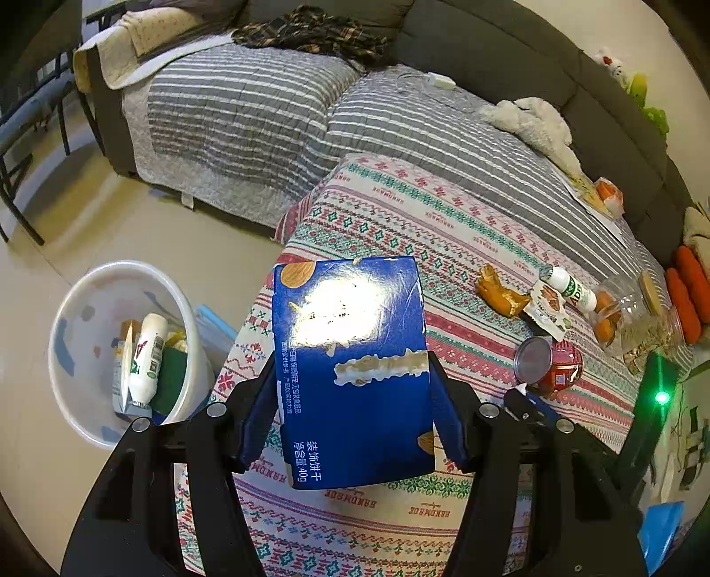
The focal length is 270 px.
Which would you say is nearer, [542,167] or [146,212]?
[542,167]

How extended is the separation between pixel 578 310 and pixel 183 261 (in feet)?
2.629

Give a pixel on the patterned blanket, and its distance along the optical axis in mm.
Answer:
[399,213], 314 mm

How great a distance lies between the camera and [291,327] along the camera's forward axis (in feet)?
0.334

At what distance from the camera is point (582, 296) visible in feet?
0.992

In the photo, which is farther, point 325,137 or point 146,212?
point 146,212

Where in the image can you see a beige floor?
(89,221)

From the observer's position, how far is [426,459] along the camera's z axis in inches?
3.62

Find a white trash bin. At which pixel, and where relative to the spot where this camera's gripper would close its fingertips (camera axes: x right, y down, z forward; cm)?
[132, 350], offset (-27.3, 3.9, 11.7)

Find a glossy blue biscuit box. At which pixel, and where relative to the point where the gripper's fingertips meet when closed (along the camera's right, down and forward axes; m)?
[350, 368], offset (-0.002, -0.005, -0.030)

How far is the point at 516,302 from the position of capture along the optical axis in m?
0.276

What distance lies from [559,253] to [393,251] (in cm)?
33.2

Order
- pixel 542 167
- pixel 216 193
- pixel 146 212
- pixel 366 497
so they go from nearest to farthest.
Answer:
pixel 366 497 → pixel 542 167 → pixel 216 193 → pixel 146 212

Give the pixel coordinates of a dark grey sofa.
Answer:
(510, 53)

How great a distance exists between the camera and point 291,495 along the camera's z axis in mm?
153

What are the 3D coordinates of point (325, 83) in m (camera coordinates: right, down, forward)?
(-0.053, -0.364, 0.380)

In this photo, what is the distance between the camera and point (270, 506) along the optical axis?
0.144m

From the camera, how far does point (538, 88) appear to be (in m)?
0.519

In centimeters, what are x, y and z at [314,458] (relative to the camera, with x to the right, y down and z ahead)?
(-1.5, 6.3, 8.7)

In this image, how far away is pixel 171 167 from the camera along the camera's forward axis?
49.5 cm

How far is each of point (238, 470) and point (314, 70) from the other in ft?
1.823

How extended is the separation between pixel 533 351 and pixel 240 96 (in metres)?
0.556
